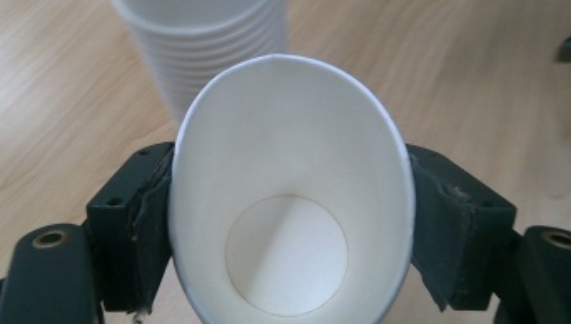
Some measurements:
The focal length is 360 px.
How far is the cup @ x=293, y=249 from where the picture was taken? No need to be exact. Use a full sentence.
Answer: From the lens, the cup @ x=293, y=249 is about 12cm away.
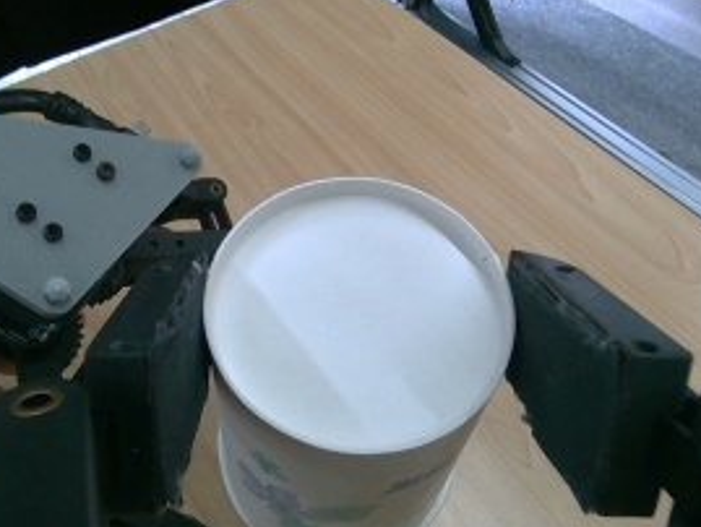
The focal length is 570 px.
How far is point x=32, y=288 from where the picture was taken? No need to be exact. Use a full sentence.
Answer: From the lens, point x=32, y=288 is about 12cm away.
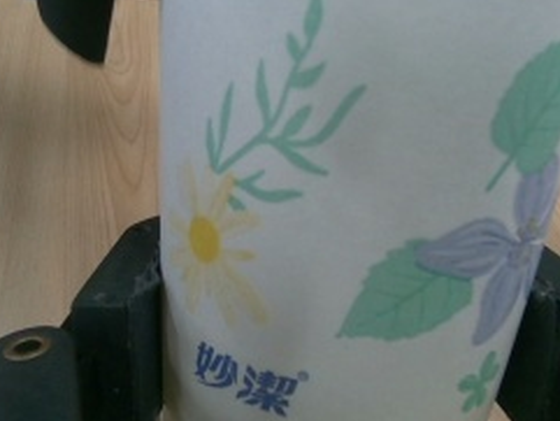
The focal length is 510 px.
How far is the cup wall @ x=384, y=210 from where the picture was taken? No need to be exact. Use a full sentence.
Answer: From the lens, the cup wall @ x=384, y=210 is about 6cm away.
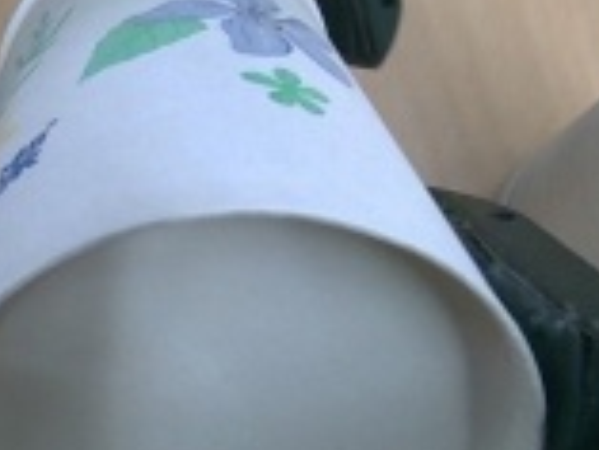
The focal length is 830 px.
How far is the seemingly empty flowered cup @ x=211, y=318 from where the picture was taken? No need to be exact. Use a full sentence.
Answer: From the lens, the seemingly empty flowered cup @ x=211, y=318 is about 7cm away.
